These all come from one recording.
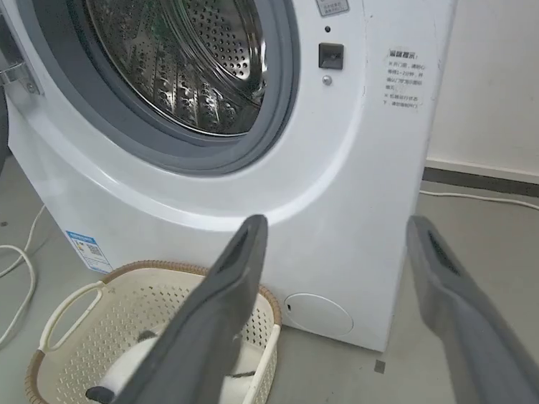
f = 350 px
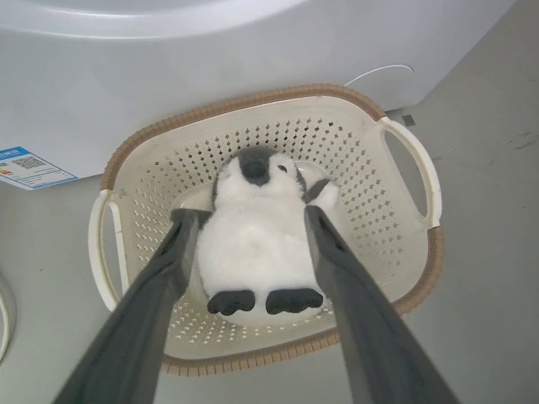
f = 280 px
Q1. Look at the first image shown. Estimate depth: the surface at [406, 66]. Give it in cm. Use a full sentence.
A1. The surface at [406, 66] appears at a camera distance of 30.9 cm.

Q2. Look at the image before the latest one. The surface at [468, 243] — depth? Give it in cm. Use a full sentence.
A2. The surface at [468, 243] has a depth from the camera of 75.2 cm.

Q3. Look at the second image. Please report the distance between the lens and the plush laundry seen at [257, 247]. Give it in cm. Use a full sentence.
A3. As far as I can tell, the plush laundry seen at [257, 247] is 29.3 cm from the camera.

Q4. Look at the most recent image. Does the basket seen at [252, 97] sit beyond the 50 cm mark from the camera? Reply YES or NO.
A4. NO

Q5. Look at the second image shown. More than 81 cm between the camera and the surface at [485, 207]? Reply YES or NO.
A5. NO

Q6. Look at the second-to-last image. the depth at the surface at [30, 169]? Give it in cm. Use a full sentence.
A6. From the lens, the surface at [30, 169] is about 65.0 cm away.

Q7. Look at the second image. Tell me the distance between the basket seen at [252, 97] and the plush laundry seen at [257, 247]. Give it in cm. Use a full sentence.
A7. The basket seen at [252, 97] and the plush laundry seen at [257, 247] sit about 16.8 cm from each other.

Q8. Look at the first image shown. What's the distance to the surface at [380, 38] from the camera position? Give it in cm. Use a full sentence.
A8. The surface at [380, 38] has a depth from the camera of 30.8 cm.

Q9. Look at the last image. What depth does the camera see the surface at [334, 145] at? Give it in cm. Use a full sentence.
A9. Looking through the camera, the surface at [334, 145] is about 39.0 cm away.

